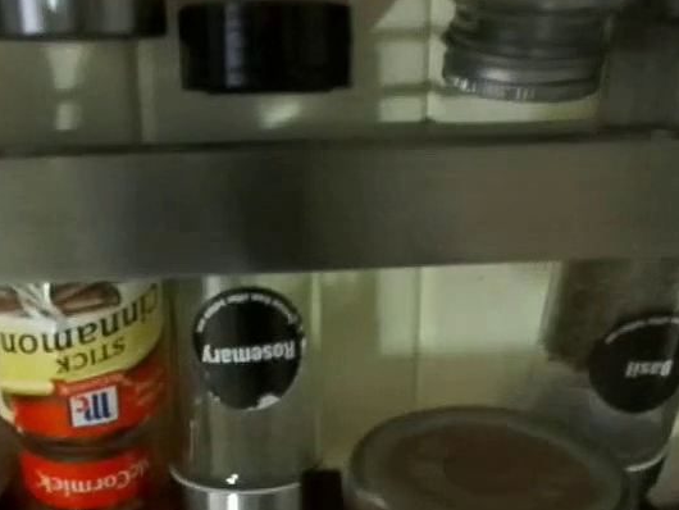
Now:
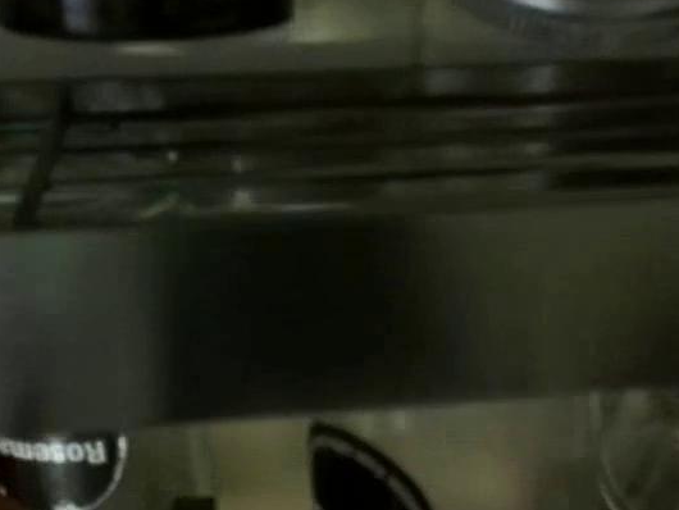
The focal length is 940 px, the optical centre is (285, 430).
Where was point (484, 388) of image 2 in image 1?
[503, 256]
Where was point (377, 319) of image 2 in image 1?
[443, 211]
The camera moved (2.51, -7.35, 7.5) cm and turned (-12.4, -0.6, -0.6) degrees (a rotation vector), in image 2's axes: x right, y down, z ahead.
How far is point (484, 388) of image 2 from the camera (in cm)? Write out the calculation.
Match in image 1: (503, 256)
Lens distortion: small
Corrected for the turn = (503, 256) rotated by (12.4, 0.6, 0.6) degrees = (532, 35)
Disparity in y = 35 - 388 = -353 px
Pixels from centre = 35 - 430 = -395 px
Depth = (focal length * move down - pixels from centre * move ahead) / disparity = (940 * (-7.35) - (-395) * 7.5) / (-353) = (-6909 - (-2962.5)) / (-353) = -3946.5 / (-353) = 11.2 cm
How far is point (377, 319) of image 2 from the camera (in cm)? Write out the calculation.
Match in image 1: (443, 211)
Lens distortion: small
Corrected for the turn = (443, 211) rotated by (12.4, 0.6, 0.6) degrees = (470, -17)
Disparity in y = -17 - 319 = -336 px
Pixels from centre = -17 - 430 = -447 px
Depth = (focal length * move down - pixels from centre * move ahead) / disparity = (940 * (-7.35) - (-447) * 7.5) / (-336) = (-6909 - (-3352.5)) / (-336) = -3556.5 / (-336) = 10.6 cm
